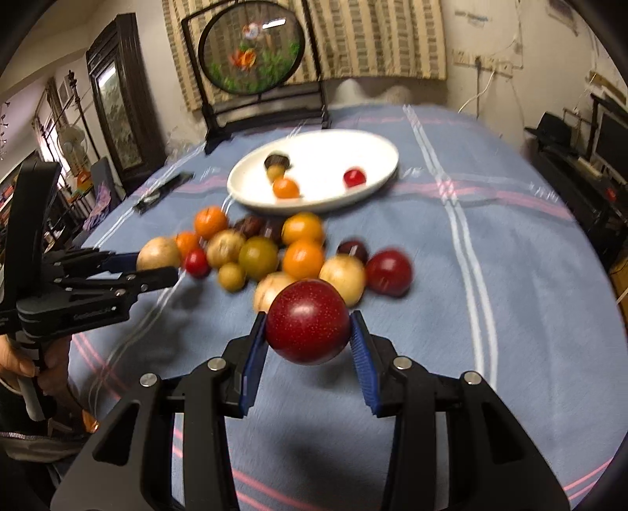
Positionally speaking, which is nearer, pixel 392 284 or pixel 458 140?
pixel 392 284

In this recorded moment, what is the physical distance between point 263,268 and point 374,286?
95mm

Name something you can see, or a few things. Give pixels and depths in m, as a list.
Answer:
- tan fruit (157,252): 0.177 m
- dark red fruit (308,319): 0.094 m

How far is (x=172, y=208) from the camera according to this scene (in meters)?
0.39

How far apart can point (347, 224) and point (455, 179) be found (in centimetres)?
17.7

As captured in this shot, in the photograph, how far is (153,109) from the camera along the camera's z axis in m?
1.22

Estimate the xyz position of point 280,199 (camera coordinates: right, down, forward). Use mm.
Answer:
(-37, -70, 289)

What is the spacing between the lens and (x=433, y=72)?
0.71m

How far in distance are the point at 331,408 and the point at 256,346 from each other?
0.273ft

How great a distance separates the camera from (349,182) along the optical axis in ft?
0.94

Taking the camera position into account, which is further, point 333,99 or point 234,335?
point 333,99

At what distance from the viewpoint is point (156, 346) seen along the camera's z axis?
0.604 feet

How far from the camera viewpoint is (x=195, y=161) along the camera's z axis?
0.57 meters

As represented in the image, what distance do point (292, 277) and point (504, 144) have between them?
1.771 ft

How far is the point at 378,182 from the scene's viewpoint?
0.26 metres

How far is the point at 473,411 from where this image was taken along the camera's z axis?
0.05 m

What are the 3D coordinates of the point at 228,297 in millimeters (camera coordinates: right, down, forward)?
(-78, 39, 218)
